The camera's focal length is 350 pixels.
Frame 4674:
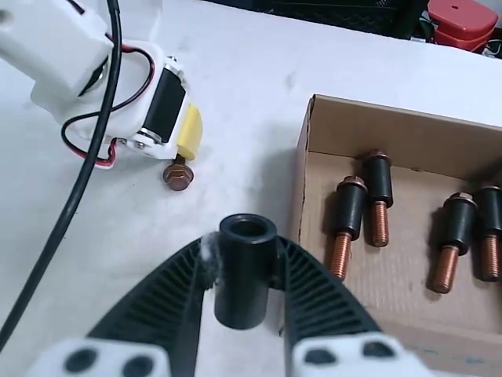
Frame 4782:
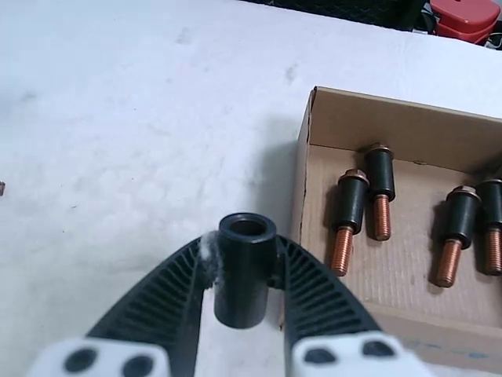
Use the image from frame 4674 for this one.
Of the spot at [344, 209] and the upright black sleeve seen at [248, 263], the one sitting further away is the spot at [344, 209].
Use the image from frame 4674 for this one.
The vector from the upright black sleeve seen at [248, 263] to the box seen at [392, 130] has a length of 174 millimeters.
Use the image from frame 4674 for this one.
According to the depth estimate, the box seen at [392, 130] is 245 millimeters from the camera.
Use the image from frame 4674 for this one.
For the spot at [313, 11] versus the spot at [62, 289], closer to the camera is the spot at [62, 289].
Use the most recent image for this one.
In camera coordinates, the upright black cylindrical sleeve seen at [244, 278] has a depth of 119 millimeters.
